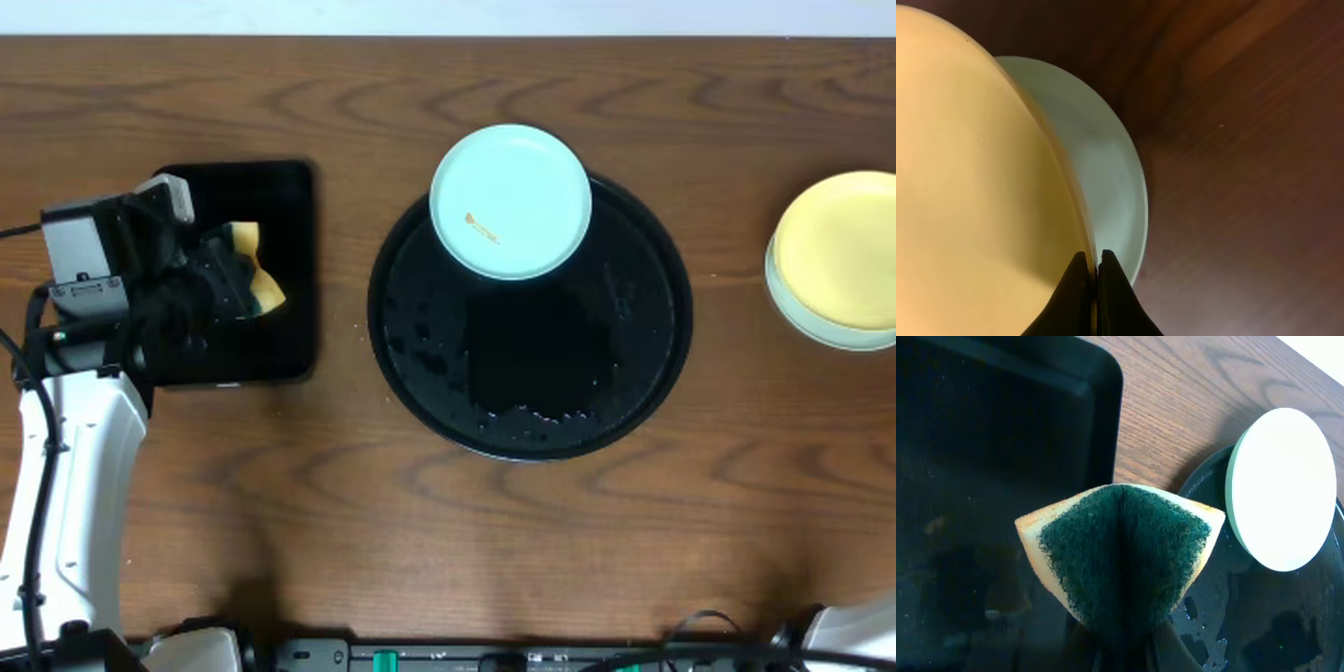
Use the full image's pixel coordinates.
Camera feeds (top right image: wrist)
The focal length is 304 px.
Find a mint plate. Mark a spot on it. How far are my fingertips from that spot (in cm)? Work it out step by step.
Where the fingertips would meet: pixel (1089, 277), depth: about 9.5 cm
Mint plate: pixel (1107, 168), depth: about 17.8 cm
Forward = object depth - fingertip depth = 17.8 - 9.5 = 8.3 cm
Right of the fingertips: about 1.0 cm
Down from the fingertips: about -3.4 cm
Straight-line distance = sqrt(forward^2 + right^2 + down^2) = sqrt(8.3^2 + 1.0^2 + (-3.4)^2) = 9.0 cm
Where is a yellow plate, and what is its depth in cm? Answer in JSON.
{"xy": [925, 178], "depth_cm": 11.9}
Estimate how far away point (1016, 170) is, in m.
0.107
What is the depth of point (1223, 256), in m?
0.172
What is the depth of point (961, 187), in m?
0.114
